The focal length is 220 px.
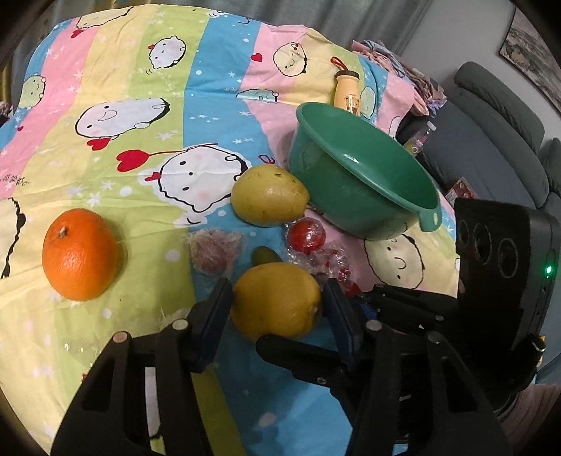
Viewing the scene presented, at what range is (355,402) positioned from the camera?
0.062 metres

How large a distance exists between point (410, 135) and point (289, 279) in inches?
33.53

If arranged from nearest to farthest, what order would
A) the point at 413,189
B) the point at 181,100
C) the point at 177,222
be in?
1. the point at 177,222
2. the point at 413,189
3. the point at 181,100

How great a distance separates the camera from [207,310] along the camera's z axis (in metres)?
0.088

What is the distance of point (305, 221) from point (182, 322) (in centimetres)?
13.0

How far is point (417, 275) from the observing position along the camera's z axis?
0.224 metres

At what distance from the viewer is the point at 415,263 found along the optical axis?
23.7 centimetres

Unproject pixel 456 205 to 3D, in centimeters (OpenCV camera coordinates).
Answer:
(12.3, -1.7, 11.4)

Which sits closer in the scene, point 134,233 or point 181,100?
point 134,233

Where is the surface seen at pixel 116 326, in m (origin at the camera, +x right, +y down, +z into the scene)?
(-0.112, 0.065, 0.103)

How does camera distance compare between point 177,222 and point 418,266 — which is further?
point 418,266

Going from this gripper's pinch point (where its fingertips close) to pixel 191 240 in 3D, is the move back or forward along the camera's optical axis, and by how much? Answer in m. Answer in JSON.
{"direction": "forward", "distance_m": 0.020}

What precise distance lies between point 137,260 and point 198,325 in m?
0.098

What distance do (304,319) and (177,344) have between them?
67 millimetres

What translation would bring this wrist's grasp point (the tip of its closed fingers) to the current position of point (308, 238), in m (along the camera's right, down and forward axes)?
(0.022, -0.027, 0.046)

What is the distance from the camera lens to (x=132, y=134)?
214mm

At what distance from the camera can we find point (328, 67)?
1.421 ft

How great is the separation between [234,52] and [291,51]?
13.1 cm

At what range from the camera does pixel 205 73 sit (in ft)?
1.125

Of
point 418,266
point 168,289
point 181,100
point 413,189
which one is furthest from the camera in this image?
point 181,100

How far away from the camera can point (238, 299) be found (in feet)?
0.387

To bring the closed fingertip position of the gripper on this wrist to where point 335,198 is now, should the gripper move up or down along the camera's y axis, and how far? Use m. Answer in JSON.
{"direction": "up", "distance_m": 0.063}

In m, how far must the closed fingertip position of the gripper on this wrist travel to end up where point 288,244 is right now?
0.059

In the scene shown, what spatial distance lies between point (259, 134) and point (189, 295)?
24.8 centimetres

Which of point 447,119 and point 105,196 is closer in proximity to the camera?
point 105,196

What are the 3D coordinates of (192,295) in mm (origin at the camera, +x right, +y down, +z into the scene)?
(-63, 47, 138)

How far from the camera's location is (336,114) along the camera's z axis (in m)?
0.280
